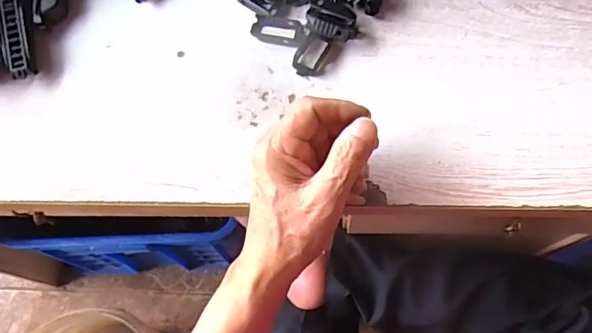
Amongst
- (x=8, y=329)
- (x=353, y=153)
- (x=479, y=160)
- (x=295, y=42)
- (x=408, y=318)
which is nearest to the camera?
(x=353, y=153)

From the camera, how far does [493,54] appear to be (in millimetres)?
433

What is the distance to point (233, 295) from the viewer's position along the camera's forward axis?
1.080ft

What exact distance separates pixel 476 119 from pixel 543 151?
0.061m

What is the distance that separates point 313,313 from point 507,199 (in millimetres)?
266

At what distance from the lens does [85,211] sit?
49.1cm

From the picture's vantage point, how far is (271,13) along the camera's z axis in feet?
1.475

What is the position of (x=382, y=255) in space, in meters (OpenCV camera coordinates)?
(0.097, 0.099, 0.544)

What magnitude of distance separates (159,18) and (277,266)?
26.6 cm

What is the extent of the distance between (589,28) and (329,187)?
0.322m

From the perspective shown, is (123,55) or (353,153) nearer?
(353,153)

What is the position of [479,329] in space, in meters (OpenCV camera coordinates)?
(0.198, 0.176, 0.520)

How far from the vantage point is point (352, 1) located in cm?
43.8

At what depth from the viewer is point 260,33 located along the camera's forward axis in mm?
441

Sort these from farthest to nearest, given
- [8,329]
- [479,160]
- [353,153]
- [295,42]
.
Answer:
[8,329] → [295,42] → [479,160] → [353,153]

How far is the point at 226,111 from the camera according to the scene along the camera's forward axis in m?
0.417

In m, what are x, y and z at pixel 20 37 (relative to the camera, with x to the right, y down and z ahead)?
(-0.227, -0.107, 0.416)

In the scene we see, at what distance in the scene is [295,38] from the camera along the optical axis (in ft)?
1.437

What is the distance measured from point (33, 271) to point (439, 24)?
960 mm

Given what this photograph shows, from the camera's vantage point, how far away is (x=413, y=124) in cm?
40.4

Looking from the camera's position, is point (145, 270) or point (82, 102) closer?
point (82, 102)

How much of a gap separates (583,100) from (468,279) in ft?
0.758
